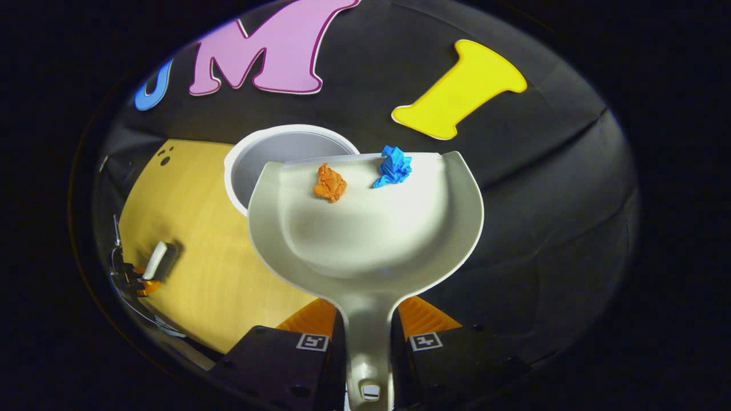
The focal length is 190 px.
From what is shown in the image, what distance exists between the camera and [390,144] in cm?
39.2

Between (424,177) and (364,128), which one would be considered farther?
(364,128)

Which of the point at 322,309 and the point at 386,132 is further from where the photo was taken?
the point at 386,132

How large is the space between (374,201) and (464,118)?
277 mm

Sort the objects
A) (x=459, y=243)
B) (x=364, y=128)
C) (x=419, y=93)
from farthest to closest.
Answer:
1. (x=364, y=128)
2. (x=419, y=93)
3. (x=459, y=243)

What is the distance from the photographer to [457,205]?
0.16m

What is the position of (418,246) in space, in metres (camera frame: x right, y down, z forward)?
(0.047, 0.038, 0.159)

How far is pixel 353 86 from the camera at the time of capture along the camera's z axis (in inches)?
9.68

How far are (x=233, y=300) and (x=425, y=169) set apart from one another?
492mm

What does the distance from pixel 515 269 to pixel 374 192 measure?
1.891 ft

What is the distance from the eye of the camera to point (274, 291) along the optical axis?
0.35m

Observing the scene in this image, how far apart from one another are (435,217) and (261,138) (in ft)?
1.00

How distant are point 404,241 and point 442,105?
278mm

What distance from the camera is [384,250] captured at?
162 millimetres

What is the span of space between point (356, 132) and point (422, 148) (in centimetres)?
15.7

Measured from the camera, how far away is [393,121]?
32.0 centimetres

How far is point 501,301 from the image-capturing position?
41.6cm

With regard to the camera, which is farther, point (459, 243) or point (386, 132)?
point (386, 132)

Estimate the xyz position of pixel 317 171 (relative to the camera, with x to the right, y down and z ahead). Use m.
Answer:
(-0.052, -0.047, 0.186)

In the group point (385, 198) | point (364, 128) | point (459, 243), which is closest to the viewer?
point (459, 243)

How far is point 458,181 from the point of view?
0.16 meters

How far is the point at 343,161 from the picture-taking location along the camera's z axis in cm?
18.5

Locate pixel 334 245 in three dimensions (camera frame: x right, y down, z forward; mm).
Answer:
(-30, 37, 166)
